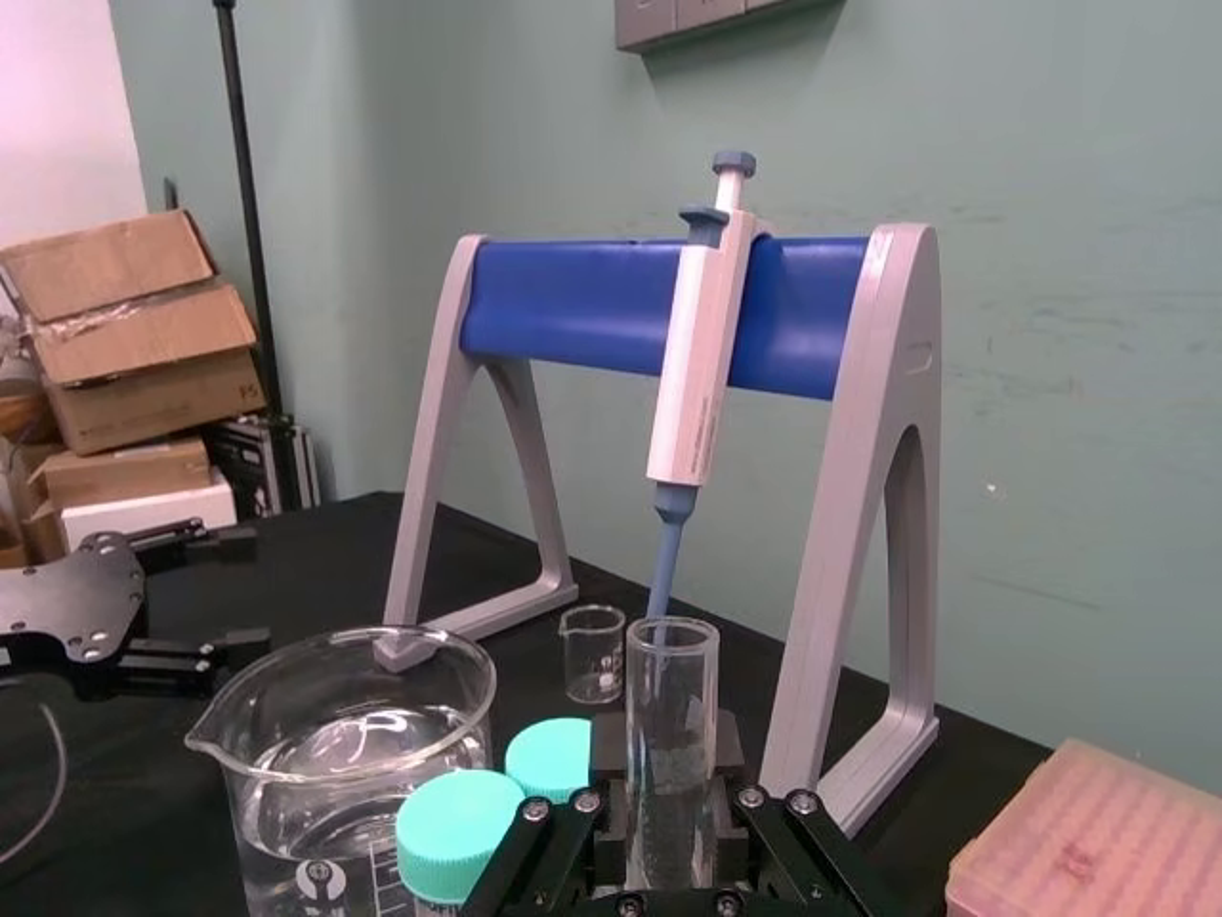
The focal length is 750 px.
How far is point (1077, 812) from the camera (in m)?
0.290
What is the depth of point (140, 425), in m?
1.651
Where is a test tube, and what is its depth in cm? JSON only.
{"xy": [669, 807], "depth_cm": 14.6}
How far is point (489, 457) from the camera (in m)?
1.251
